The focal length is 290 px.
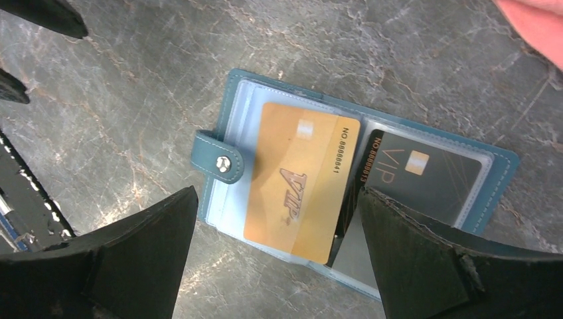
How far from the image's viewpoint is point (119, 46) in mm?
197

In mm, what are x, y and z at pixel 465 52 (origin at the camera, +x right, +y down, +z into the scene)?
(89, -52, 137)

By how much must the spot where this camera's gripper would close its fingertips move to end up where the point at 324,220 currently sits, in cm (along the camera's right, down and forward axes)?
(2.7, 1.7, 1.1)

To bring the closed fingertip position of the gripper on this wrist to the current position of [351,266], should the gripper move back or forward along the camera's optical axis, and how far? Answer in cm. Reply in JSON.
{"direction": "forward", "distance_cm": 2.4}

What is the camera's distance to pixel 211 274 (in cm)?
20.9

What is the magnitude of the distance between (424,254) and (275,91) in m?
0.11

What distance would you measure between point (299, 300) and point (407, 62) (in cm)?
15.9

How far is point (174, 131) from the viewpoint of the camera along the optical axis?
0.643 ft

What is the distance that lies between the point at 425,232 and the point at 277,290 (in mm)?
135

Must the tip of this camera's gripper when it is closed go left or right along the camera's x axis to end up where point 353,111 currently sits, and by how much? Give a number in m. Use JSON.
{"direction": "right", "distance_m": 0.041}

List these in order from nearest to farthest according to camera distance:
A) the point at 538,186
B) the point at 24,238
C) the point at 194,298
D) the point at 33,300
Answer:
the point at 33,300, the point at 538,186, the point at 194,298, the point at 24,238

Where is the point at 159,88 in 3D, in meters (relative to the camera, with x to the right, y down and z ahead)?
(-0.081, -0.049, 0.193)

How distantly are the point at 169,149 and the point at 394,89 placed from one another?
0.15 meters

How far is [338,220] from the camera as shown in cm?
16.4

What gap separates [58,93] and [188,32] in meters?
0.13

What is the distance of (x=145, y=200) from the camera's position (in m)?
0.21

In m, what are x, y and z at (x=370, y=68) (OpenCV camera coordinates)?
(0.048, -0.049, 0.152)

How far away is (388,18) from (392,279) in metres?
0.12

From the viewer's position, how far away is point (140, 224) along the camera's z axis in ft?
0.30

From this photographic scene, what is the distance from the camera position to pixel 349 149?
0.491 feet

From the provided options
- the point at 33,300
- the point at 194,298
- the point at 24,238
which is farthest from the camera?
the point at 24,238

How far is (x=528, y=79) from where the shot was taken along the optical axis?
0.433 ft

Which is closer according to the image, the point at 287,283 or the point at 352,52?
the point at 352,52

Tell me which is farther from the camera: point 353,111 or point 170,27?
point 170,27

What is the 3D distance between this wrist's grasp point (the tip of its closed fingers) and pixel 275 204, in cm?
2.0

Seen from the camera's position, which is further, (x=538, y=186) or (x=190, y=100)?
(x=190, y=100)

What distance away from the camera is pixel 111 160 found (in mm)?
218
